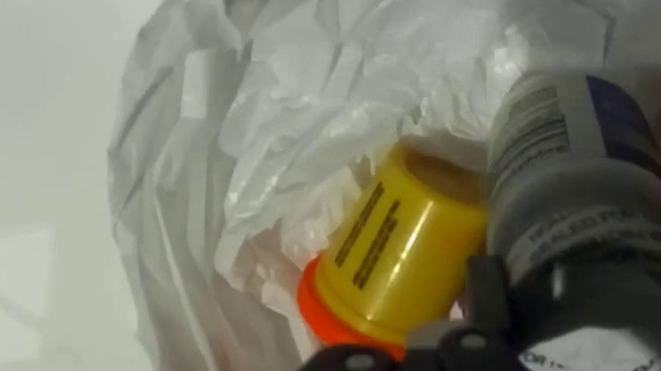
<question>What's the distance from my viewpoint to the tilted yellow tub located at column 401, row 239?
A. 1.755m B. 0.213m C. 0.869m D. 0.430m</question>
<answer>B</answer>
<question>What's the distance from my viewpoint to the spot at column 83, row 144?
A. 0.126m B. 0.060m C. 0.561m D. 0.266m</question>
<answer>D</answer>
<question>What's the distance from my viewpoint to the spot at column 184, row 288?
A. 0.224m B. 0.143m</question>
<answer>A</answer>
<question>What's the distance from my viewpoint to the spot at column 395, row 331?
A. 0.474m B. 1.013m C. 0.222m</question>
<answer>C</answer>
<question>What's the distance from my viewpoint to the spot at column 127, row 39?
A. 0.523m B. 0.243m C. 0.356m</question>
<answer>B</answer>
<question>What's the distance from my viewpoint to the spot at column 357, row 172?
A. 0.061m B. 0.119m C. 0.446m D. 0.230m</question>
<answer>D</answer>
